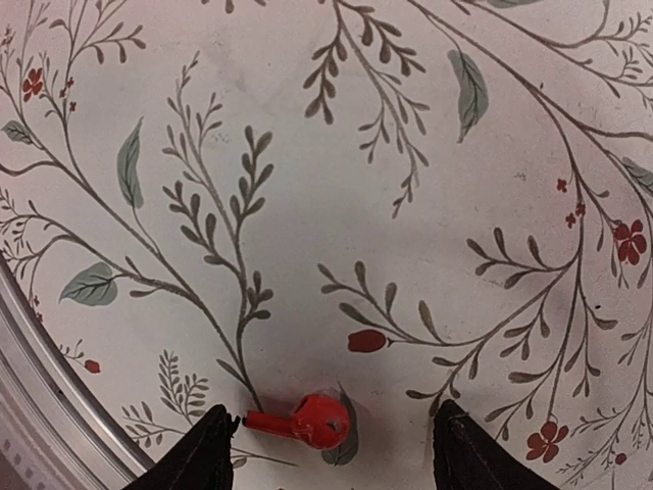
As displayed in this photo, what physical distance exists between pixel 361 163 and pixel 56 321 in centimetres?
12.9

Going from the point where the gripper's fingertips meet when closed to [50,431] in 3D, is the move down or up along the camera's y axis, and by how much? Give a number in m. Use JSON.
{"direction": "down", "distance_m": 0.040}

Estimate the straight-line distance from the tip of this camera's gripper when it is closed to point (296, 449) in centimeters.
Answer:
2.1

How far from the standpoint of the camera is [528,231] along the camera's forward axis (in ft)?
0.284

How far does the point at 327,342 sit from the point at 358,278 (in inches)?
0.81

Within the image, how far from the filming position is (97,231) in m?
0.101

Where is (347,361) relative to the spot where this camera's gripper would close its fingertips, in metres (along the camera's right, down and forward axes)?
(0.004, -0.018, 0.002)

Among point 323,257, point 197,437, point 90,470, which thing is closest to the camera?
point 197,437

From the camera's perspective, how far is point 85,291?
10.4 cm

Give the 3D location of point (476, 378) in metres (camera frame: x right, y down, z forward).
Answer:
(0.044, 0.040, 0.092)

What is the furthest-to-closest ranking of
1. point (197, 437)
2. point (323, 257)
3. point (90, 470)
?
point (90, 470) > point (323, 257) > point (197, 437)

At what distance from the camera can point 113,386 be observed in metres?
0.107

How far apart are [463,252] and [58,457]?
206 millimetres

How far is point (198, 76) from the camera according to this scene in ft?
0.303

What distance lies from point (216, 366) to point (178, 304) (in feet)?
0.075

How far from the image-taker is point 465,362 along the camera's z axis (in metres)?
0.092

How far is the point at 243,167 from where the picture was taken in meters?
0.094

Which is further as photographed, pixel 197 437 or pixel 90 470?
pixel 90 470

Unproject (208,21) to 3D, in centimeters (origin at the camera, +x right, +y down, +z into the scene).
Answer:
(-3.8, -7.0, 9.1)

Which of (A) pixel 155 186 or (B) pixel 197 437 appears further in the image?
(A) pixel 155 186

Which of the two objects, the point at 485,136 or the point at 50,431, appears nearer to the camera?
the point at 485,136

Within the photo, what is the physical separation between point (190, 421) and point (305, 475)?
1.73 inches

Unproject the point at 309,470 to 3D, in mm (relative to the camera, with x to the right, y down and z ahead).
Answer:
(-6, 77, 101)

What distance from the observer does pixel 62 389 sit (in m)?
0.110

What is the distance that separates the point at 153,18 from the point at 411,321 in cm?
12.9

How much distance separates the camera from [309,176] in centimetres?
9.2

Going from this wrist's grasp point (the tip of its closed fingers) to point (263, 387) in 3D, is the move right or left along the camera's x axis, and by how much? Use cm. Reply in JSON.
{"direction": "left", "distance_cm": 2.1}
